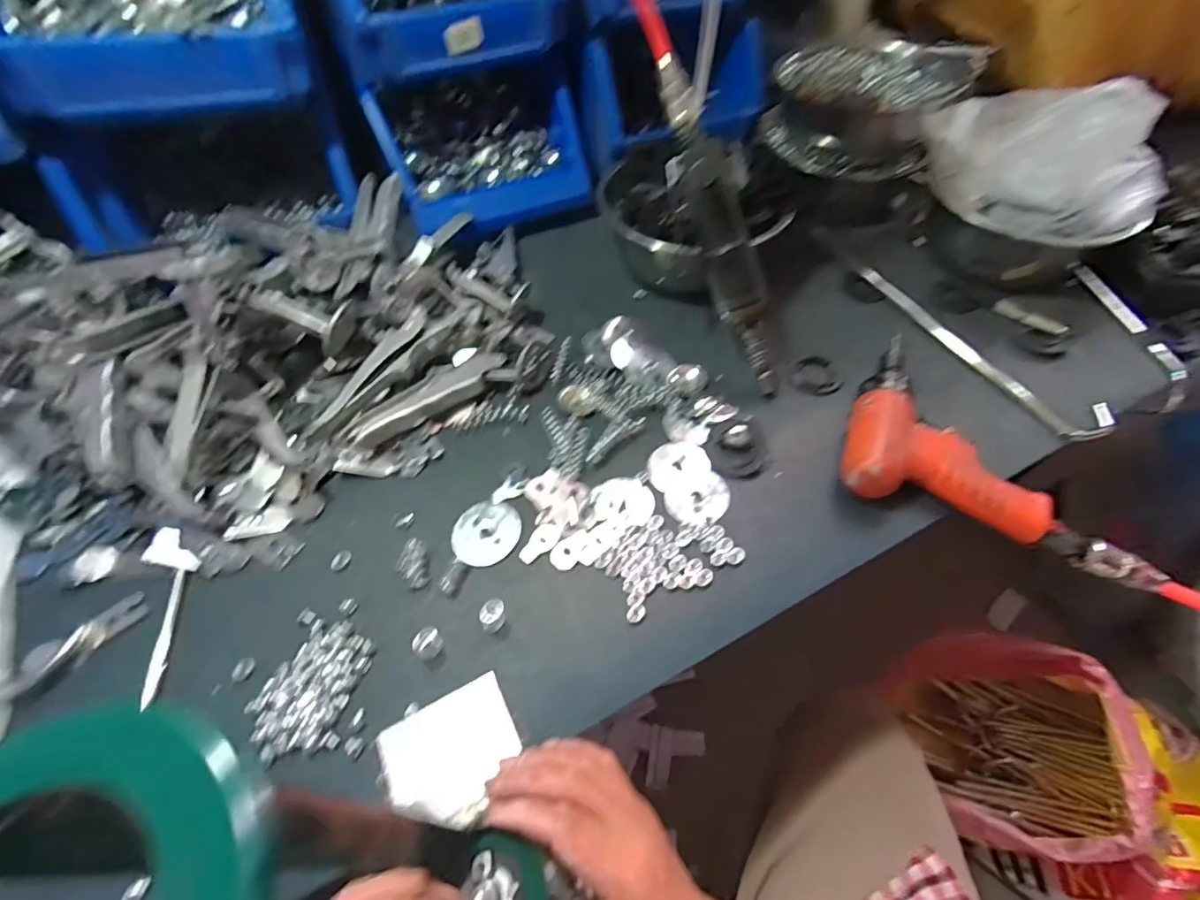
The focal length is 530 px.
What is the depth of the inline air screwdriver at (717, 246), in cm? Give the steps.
Edges: (666, 53), (774, 395)
True span across the line of sight: about 28.3 cm
Span in the image = sqrt((774 - 666)^2 + (395 - 53)^2) = 359 px
Depth = focal length * true span / span in the image = 530 * 28.3 / 359 = 41.8 cm
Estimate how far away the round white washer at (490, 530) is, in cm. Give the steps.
Edges: (451, 534), (521, 534)
True span across the line of sight: about 5.1 cm
Span in the image = 521 - 451 = 70 px
Depth = focal length * true span / span in the image = 530 * 5.1 / 70 = 38.6 cm
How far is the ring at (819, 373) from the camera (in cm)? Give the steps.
Edges: (791, 381), (842, 381)
True span across the line of sight: about 4.5 cm
Span in the image = 842 - 791 = 51 px
Depth = focal length * true span / span in the image = 530 * 4.5 / 51 = 46.8 cm
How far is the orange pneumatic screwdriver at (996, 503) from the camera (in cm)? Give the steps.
Edges: (891, 338), (1168, 584)
True span across the line of sight: about 28.6 cm
Span in the image = sqrt((1168 - 891)^2 + (584 - 338)^2) = 370 px
Depth = focal length * true span / span in the image = 530 * 28.6 / 370 = 41.0 cm
